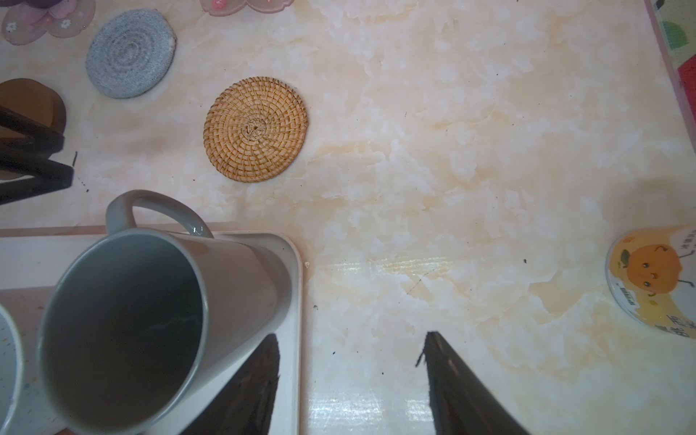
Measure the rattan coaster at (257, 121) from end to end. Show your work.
Physical size ≈ 10.7 cm
Endpoints: (224, 174), (285, 83)
Apparent size = √((285 − 224)² + (174 − 83)²) = 110 px
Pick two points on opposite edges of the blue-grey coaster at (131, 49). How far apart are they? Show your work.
Physical size ≈ 10.4 cm
Endpoints: (91, 80), (170, 27)
Apparent size = √((170 − 91)² + (80 − 27)²) = 95 px
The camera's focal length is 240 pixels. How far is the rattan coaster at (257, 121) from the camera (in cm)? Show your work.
Distance = focal length × physical size / apparent size = 240 × 10.7 / 110 = 23.3 cm
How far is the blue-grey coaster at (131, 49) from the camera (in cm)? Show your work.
Distance = focal length × physical size / apparent size = 240 × 10.4 / 95 = 26.3 cm
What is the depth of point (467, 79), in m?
0.244
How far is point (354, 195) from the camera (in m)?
0.230
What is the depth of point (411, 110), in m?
0.243
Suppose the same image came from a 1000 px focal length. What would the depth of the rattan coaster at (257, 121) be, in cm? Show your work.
Distance = focal length × physical size / apparent size = 1000 × 10.7 / 110 = 97.3 cm
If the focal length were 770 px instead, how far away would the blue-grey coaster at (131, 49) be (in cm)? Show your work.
Distance = focal length × physical size / apparent size = 770 × 10.4 / 95 = 84.3 cm
